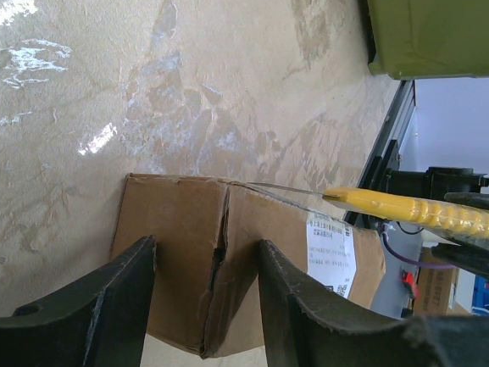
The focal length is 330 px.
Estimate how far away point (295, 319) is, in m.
0.072
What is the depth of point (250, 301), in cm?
14.7
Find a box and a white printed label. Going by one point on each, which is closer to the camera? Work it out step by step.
Box: at (209, 223), depth ≈ 13.3 cm
White printed label: at (330, 237), depth ≈ 21.1 cm
Comparison: 13.3 < 21.1
Closer to the camera: box
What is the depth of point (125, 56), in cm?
16.8
